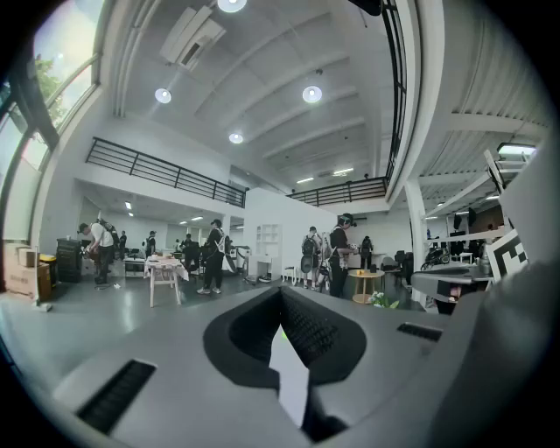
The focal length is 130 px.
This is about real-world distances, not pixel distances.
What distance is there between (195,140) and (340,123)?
5.79 metres

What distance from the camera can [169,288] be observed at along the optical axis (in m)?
2.52

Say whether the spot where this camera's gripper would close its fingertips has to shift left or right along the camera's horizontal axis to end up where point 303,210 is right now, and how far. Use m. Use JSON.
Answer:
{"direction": "right", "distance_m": 0.830}

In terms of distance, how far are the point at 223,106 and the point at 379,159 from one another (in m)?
6.97

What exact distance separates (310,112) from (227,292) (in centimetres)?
644.4

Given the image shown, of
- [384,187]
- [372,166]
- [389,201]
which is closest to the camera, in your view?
[389,201]

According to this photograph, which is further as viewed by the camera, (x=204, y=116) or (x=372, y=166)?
(x=372, y=166)

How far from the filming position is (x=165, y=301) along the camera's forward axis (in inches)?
74.08

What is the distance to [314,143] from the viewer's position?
5733 mm

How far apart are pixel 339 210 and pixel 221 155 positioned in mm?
5387

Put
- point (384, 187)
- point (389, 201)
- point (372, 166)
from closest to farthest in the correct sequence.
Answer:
point (389, 201), point (384, 187), point (372, 166)

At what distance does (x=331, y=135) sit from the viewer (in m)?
5.11

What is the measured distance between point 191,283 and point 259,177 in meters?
5.72

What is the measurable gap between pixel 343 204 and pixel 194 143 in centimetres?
624.1

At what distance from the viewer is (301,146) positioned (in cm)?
597.6

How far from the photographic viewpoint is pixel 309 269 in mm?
2986

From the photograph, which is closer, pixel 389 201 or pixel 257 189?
pixel 389 201

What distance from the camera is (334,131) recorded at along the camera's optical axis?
4.84m

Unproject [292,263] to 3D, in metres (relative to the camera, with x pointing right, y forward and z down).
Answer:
(0.485, 4.143, 1.426)

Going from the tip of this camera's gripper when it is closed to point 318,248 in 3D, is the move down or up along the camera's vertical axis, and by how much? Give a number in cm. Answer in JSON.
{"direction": "down", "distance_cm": 67.3}

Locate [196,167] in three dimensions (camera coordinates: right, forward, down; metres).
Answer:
(-2.949, 4.210, -1.902)

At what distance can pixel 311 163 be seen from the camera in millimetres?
7182

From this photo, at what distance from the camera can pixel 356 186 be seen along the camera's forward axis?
4898 millimetres

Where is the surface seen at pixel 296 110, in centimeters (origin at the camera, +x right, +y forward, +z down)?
(69.1, 409.4, -406.5)

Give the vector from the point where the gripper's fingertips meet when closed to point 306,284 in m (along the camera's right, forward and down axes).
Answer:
(0.753, 3.122, 1.657)

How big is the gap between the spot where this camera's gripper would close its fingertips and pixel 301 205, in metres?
4.36
